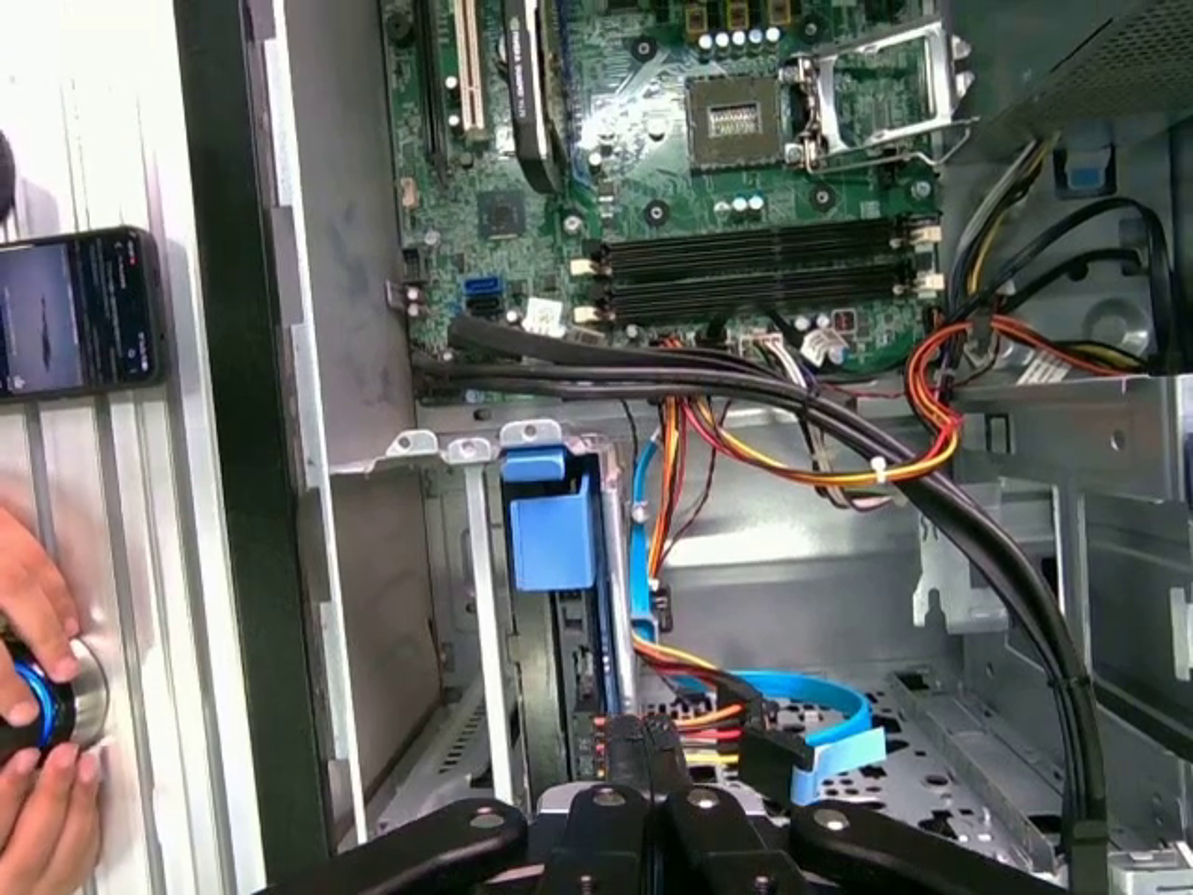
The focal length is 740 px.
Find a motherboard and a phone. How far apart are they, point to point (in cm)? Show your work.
Motherboard: at (603, 185), depth ~ 33.7 cm
Phone: at (81, 293), depth ~ 36.6 cm
Offset in the image plane ~ 26.5 cm
Depth offset = 36.6 - 33.7 = 2.9 cm
Straight-line distance = sqrt(offset in the image plane**2 + depth offset**2) = sqrt(26.5**2 + 2.9**2) = 26.7 cm
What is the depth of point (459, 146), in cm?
34.2
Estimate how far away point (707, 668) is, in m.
0.244
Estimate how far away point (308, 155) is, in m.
0.263
